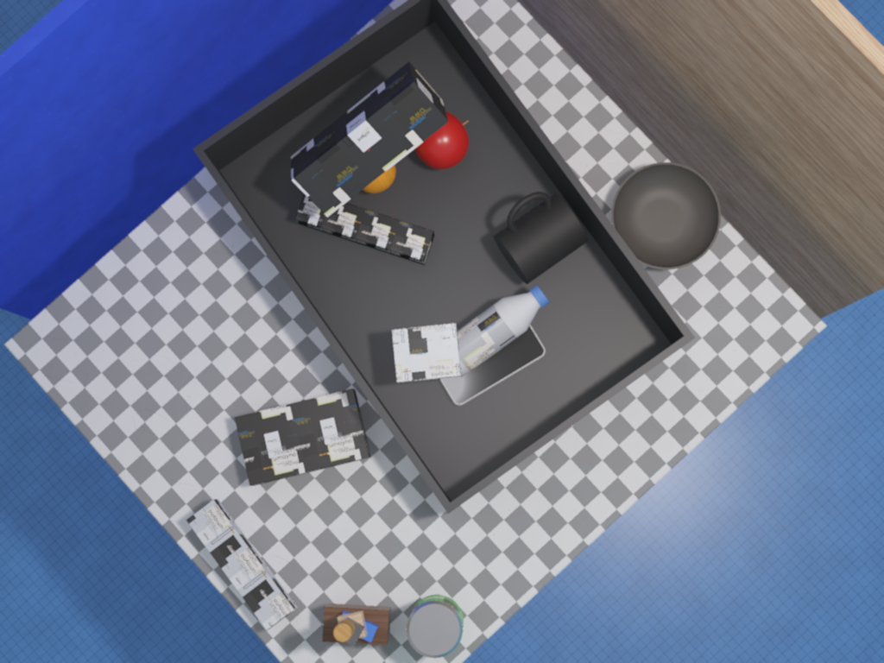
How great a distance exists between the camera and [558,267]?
1940mm

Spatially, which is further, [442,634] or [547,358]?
[547,358]

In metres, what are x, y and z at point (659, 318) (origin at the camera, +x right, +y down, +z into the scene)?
(0.299, -0.018, 1.883)

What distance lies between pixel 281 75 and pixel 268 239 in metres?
0.438

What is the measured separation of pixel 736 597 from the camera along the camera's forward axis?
100.05 inches

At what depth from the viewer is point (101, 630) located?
8.416ft

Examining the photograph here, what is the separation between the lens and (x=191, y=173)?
2340 mm

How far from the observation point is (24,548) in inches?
101.82

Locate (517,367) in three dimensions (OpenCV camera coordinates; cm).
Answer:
(10.6, 5.0, 191.7)

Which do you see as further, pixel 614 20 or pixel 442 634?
pixel 614 20

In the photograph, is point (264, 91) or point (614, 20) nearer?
point (614, 20)

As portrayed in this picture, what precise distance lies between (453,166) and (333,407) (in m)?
0.377

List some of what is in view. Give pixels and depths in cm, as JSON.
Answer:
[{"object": "can", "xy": [435, 626], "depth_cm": 178.3}]

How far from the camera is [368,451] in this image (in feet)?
6.187

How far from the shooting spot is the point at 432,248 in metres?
1.947

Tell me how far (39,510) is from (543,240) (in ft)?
4.102

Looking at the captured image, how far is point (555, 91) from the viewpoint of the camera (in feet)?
6.467

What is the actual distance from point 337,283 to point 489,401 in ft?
0.901
